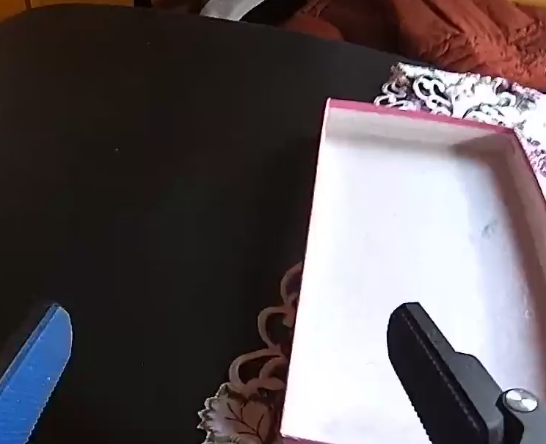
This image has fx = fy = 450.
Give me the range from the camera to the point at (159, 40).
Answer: I'd estimate 558 mm.
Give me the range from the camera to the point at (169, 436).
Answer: I'd estimate 218 mm.
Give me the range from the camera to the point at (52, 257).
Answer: I'd estimate 299 mm.
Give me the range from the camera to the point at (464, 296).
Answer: I'd estimate 285 mm.
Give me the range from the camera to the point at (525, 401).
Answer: I'd estimate 74 mm.
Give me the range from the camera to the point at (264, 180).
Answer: I'd estimate 366 mm.
